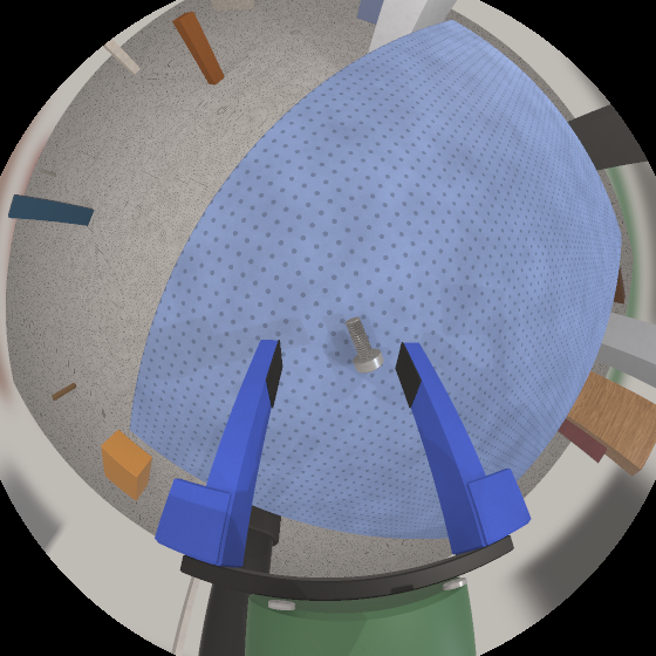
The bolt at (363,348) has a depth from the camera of 163 millimetres.
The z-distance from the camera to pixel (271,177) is 147 millimetres.
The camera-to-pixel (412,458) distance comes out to 214 millimetres.
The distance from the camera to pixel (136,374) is 1091 millimetres.
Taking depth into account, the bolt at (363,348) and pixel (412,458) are 160 millimetres apart.
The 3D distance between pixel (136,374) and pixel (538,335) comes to 1804 millimetres.
